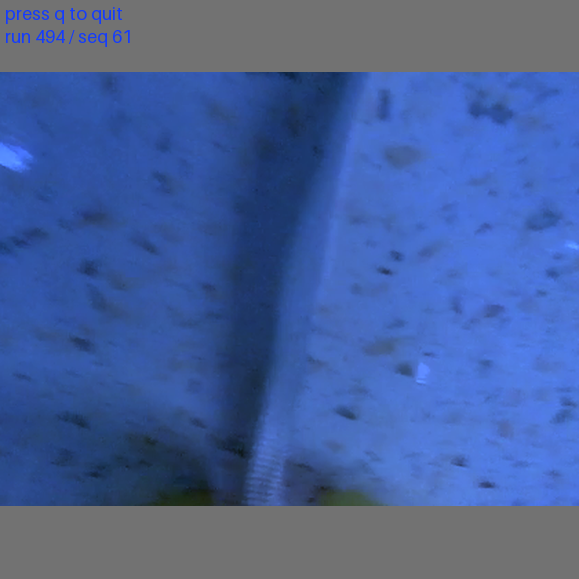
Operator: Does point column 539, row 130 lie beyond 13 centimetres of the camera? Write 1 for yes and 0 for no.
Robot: 0
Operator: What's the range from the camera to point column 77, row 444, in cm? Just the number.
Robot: 7.8
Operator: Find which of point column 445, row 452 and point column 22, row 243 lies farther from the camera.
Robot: point column 445, row 452
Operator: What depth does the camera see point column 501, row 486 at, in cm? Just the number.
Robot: 9.2
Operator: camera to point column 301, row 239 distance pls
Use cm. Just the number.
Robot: 6.5
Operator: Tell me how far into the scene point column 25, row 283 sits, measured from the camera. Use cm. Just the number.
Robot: 6.4
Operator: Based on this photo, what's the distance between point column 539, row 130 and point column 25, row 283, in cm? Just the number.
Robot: 6.2
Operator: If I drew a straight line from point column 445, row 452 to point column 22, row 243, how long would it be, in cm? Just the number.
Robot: 6.9
